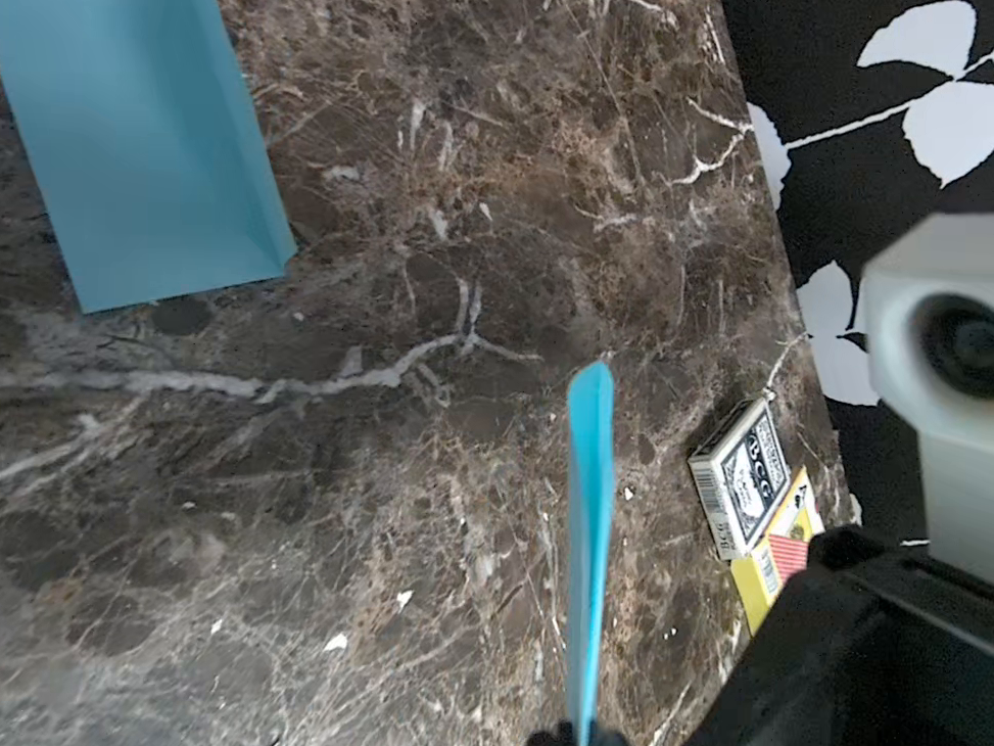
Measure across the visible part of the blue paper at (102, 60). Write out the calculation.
Actual size: about 6.5 cm
Endpoints: (5, 91), (222, 24)
Apparent size = sqrt((222 - 5)^2 + (91 - 24)^2) = 227 px
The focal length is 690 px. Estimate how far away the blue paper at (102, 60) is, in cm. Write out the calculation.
Depth = focal length * actual size / apparent size = 690 * 6.5 / 227 = 19.8 cm
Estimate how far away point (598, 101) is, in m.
0.415
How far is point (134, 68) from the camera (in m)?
0.210
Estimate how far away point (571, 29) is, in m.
0.405
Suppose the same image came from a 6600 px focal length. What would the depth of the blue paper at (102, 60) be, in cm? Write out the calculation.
Depth = focal length * actual size / apparent size = 6600 * 6.5 / 227 = 189.0 cm
